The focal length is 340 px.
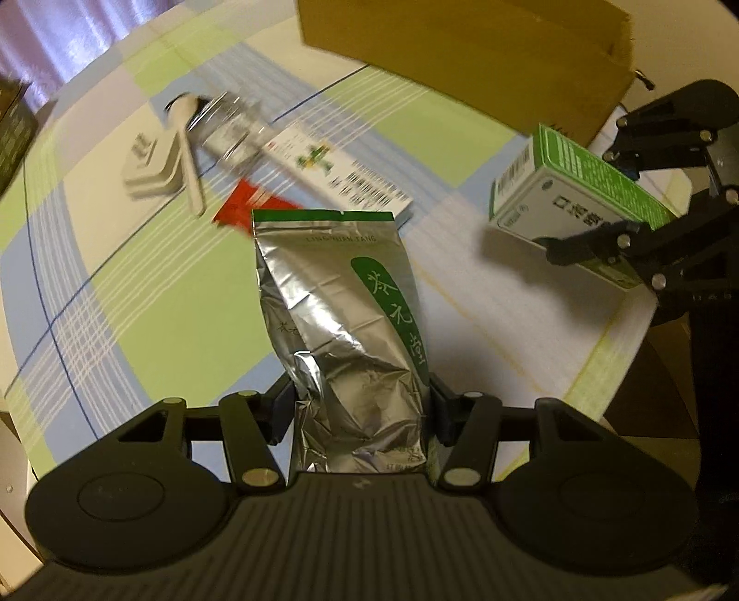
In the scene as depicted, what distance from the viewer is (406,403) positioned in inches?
4.62

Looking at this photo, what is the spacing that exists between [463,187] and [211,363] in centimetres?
24.3

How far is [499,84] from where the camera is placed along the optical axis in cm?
25.3

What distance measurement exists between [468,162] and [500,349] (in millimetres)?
163

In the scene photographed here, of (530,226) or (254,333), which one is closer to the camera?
(530,226)

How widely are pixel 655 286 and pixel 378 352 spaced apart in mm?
123

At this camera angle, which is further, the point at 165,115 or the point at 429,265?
the point at 165,115

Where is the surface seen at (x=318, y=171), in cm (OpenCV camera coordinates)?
(-3.4, -9.2, 24.5)

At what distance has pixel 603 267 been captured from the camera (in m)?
0.164

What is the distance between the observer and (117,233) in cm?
26.2

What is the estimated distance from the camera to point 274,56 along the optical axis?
328 millimetres

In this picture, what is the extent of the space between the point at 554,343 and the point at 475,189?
0.140 m

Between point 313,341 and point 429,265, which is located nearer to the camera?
point 313,341

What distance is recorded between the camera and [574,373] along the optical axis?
0.736 ft

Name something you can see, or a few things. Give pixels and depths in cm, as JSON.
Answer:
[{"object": "tablecloth", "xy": [139, 287], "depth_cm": 24.7}, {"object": "silver foil pouch", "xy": [342, 315], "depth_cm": 12.5}]

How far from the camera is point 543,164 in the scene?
4.85 inches

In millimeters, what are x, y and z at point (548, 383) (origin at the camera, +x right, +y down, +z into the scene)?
(137, 65, 223)

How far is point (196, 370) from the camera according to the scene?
22.8 cm
